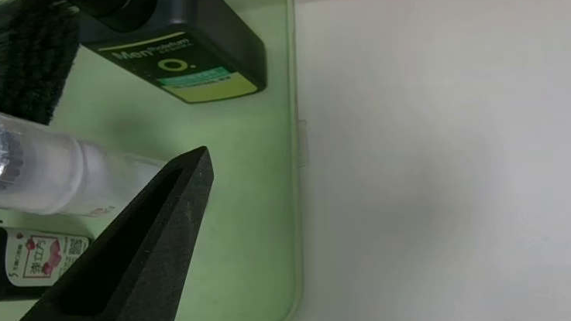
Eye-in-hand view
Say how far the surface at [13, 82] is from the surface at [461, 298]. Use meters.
0.327 m
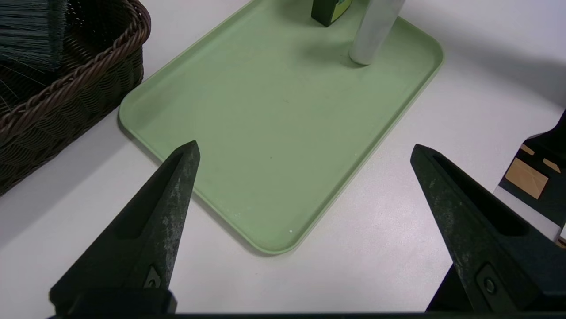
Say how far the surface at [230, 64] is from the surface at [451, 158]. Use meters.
0.309 m
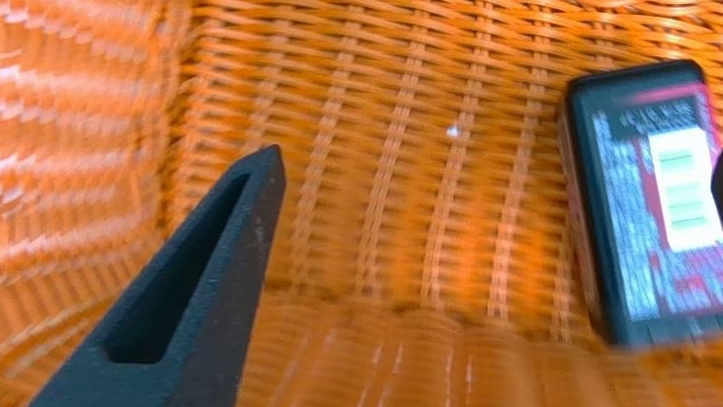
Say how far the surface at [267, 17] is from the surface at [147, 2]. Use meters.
0.039 m
